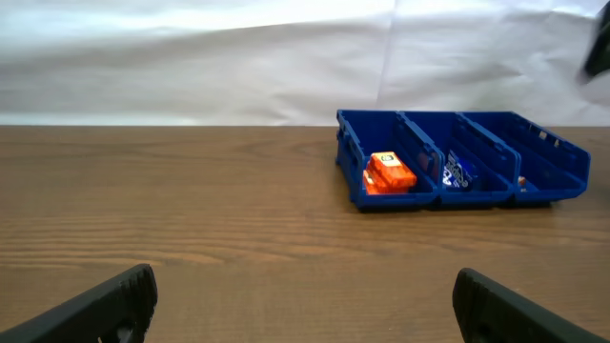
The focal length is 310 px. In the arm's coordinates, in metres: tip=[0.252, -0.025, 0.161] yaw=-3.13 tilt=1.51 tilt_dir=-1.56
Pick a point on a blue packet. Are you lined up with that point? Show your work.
Blue packet: pixel (462, 180)
Going straight down, the gripper lands: below the image
Error right in the image ~ 0.211 m
Error up in the image ~ 0.303 m
Image right, in the arm's axes = (cos(yaw), sin(yaw)) = (cos(-3.13), sin(-3.13)) = (-1.000, -0.012)
Image up, in the arm's axes = (-sin(yaw), cos(yaw)) = (0.012, -1.000)
Move = error right * image right + error up * image up = 0.211 * (-1.000, -0.012) + 0.303 * (0.012, -1.000) = (-0.207, -0.306) m
Target = tip + move = (0.252, -0.025) + (-0.207, -0.306) = (0.045, -0.331) m
Length of the move = sqrt((-0.207)**2 + (-0.306)**2) = 0.369 m
Lined up (within 0.02 m)? 0.369 >= 0.02, so no
